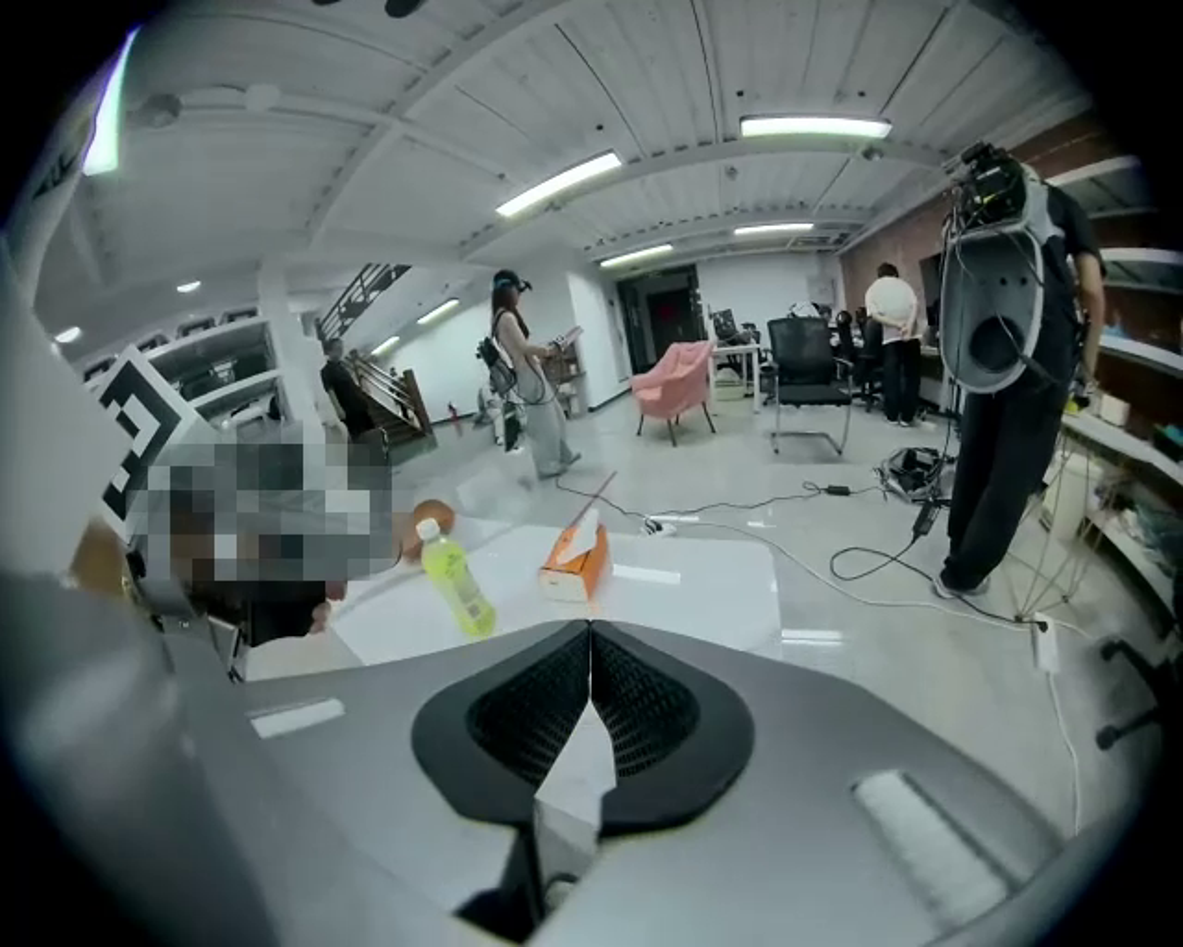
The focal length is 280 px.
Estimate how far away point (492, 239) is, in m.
2.705
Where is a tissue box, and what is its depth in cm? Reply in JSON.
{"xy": [573, 579], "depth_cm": 43.9}
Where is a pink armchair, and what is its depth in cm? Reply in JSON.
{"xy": [675, 385], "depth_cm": 216.7}
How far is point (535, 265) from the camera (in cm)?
382.3
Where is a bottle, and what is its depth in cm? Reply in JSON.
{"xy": [446, 563], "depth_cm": 36.4}
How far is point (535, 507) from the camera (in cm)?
180.5
